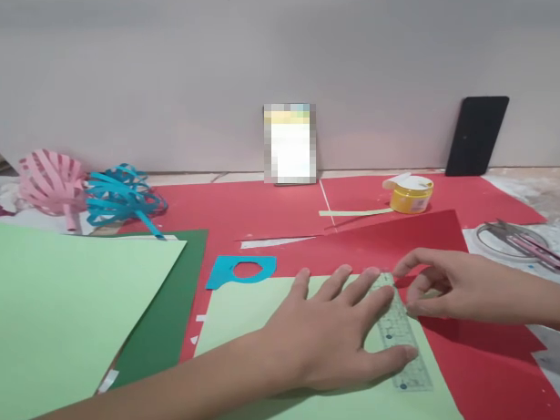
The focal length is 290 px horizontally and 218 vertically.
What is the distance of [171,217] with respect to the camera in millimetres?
457

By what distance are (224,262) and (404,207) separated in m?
0.267

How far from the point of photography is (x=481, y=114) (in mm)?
464

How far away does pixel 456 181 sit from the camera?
1.619ft

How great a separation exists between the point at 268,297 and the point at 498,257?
0.276 m

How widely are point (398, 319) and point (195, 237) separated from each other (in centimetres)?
27.8

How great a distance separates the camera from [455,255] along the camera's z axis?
0.219 metres

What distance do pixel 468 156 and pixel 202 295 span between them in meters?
0.512

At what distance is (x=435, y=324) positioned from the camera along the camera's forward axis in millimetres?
232

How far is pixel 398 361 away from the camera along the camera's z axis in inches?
7.52

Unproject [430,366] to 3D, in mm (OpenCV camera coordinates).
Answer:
(121, 167, 198)

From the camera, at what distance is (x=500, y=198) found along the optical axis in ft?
1.401

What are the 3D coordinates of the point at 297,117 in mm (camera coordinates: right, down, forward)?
(32, -196, 505)

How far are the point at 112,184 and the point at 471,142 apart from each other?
0.577m

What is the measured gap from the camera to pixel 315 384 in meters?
0.176

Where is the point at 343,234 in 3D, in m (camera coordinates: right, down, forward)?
(0.078, 0.041, 0.346)

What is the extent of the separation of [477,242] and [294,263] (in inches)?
9.19

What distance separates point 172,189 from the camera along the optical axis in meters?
0.544
